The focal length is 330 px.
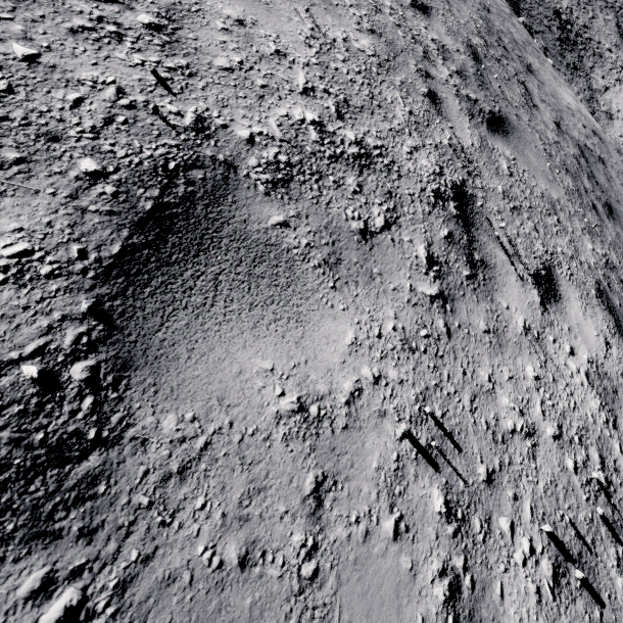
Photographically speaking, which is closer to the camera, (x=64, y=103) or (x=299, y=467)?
(x=299, y=467)

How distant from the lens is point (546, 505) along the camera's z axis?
1661 millimetres

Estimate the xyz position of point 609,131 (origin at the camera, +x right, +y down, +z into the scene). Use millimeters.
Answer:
(33426, -20224, 37321)

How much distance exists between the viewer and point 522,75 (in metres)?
6.76

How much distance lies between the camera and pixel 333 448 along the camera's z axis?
1.19 metres

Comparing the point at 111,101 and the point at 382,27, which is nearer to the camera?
the point at 111,101

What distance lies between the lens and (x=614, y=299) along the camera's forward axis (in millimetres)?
3583

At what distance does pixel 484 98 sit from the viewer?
418cm

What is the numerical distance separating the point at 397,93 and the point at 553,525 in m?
3.15

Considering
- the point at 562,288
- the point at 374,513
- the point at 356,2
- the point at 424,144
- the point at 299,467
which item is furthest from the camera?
the point at 356,2

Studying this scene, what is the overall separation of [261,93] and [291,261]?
1049mm

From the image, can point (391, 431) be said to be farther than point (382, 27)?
No

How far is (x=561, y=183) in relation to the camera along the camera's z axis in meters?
4.64

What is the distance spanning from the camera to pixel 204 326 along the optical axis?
1.12 metres

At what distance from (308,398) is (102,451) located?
65 cm

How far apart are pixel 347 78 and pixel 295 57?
1.51 ft

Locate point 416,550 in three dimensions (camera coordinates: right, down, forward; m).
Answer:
(0.39, 0.89, 1.20)

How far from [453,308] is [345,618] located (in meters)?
1.54

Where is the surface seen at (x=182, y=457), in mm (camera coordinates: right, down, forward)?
(-373, 420, 932)

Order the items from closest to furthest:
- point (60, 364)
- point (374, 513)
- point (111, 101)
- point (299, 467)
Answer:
point (60, 364) < point (299, 467) < point (374, 513) < point (111, 101)

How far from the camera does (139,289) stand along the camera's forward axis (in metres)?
1.05

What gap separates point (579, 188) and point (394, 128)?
4.68m

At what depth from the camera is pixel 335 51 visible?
2.47 m
